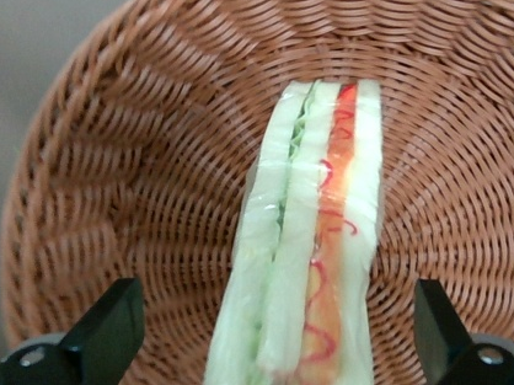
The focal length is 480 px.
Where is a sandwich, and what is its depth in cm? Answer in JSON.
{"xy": [309, 251], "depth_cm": 16.1}
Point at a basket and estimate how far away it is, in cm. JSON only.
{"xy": [512, 153], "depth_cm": 25.1}
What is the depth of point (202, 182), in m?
0.246
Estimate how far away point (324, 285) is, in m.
0.153
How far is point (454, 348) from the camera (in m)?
0.113
